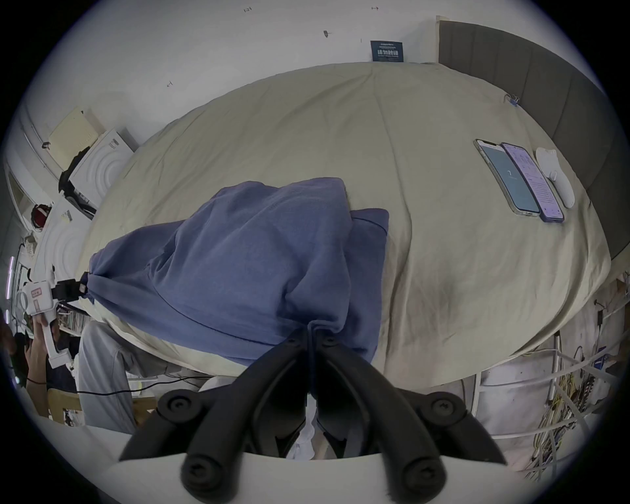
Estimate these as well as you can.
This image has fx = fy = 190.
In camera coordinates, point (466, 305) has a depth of 0.12 meters.
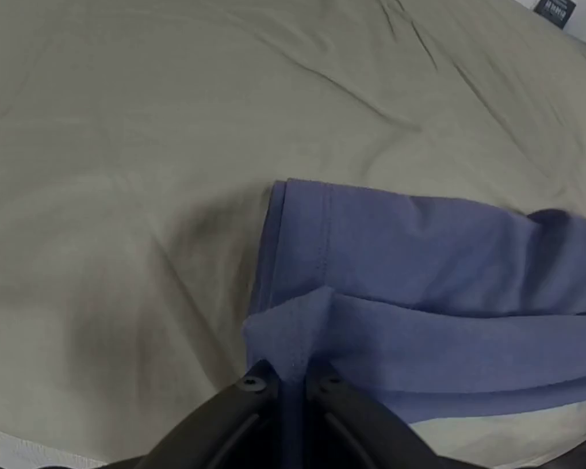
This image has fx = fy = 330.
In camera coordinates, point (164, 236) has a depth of 0.15 meters.
